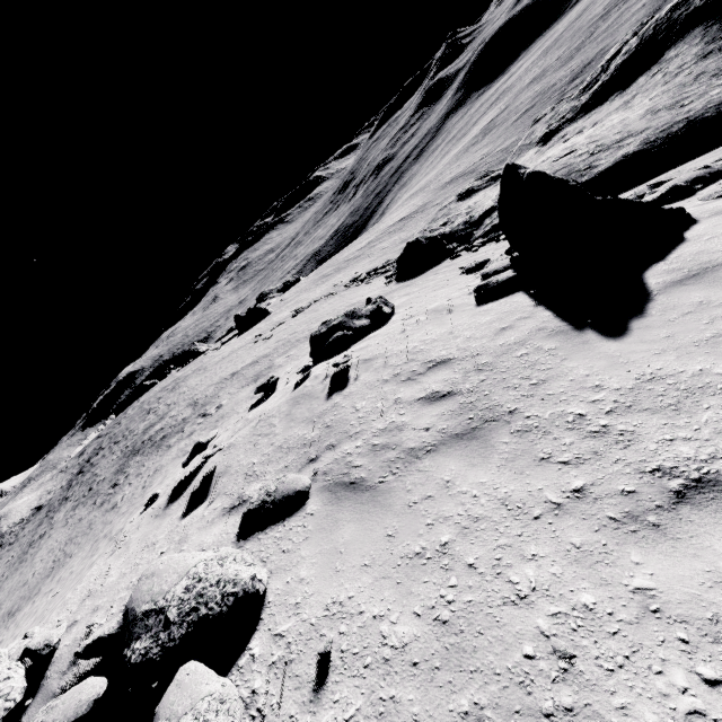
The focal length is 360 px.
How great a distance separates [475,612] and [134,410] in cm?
5638

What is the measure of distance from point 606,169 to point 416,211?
35910 mm

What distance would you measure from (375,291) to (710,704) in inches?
863

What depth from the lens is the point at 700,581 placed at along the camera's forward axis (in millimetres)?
2463

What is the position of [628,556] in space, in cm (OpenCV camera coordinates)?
(205, 150, 277)

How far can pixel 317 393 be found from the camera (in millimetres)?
8289

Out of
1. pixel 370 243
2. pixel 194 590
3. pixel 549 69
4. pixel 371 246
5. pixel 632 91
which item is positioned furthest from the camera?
pixel 549 69

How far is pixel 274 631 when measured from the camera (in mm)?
3617

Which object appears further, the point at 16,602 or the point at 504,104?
the point at 504,104

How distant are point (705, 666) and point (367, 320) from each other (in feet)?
33.4

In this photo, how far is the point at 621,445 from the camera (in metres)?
3.62

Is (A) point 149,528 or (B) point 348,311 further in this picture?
(B) point 348,311

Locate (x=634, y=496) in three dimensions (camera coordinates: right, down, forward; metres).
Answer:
(2.37, 1.18, 3.13)

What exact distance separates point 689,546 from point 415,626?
2175 millimetres

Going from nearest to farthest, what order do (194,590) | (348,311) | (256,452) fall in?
(194,590), (256,452), (348,311)

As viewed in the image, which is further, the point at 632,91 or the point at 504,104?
the point at 504,104

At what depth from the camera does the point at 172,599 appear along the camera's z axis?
13.3 ft

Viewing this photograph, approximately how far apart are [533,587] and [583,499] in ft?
3.16

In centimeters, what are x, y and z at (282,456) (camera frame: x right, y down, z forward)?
(-150, 182, 689)

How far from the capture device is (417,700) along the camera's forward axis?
2609 millimetres

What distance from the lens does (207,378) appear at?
30.2 m

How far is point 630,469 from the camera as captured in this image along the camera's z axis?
3.36m

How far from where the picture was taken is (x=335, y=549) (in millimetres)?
4113
